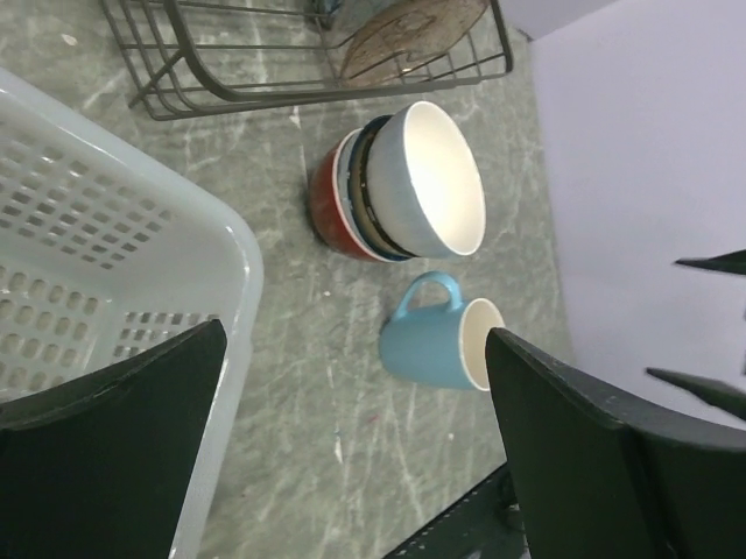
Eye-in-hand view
fingertips to the tan plate at <413, 32> under 700 millimeters? Answer: yes
sideways offset the light blue mug vs gripper
Answer in mm. Answer: right: 59 millimeters
How far should I advance the hand so its fingertips are level with the light blue mug? Answer in mm. Answer: 133 millimeters
